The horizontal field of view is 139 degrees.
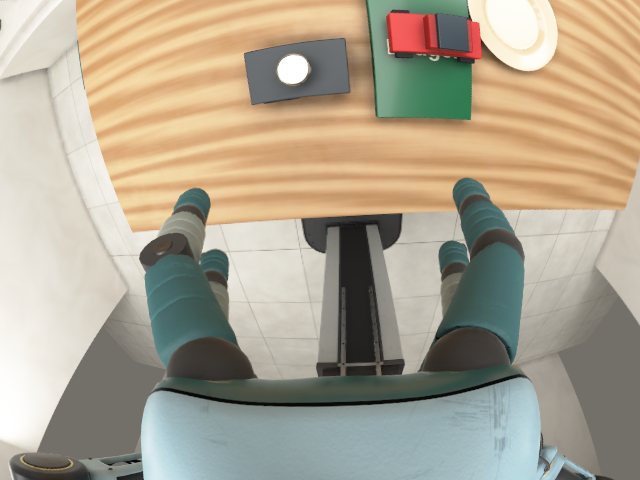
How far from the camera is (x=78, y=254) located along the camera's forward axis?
1352 mm

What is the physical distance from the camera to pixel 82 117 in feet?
3.473

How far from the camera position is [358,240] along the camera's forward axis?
100.6 centimetres

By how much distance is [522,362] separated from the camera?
2.287 metres

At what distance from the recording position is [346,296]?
769 millimetres

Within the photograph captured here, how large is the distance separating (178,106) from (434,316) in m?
1.972

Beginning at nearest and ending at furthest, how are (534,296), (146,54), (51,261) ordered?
(146,54)
(51,261)
(534,296)

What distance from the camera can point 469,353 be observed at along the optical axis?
0.130 feet

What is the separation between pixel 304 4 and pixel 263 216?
1.280 ft

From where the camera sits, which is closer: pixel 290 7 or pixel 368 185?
pixel 290 7

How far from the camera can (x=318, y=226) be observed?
113.3cm

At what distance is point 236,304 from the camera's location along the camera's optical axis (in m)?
1.841

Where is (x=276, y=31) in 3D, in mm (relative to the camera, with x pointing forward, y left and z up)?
(313, 67, 322)

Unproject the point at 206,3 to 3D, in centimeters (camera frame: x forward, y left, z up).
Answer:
(27.8, 18.6, 38.8)

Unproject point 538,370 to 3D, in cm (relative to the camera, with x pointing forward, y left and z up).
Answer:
(213.1, -265.5, -158.6)

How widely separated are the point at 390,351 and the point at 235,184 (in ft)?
1.699

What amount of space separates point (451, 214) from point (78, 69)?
2434mm

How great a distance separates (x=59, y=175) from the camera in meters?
1.152

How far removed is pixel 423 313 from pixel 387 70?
5.836 feet

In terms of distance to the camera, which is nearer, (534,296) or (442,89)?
(442,89)

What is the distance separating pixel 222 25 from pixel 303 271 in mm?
1413

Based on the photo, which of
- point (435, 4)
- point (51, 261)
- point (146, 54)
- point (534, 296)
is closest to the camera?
point (435, 4)
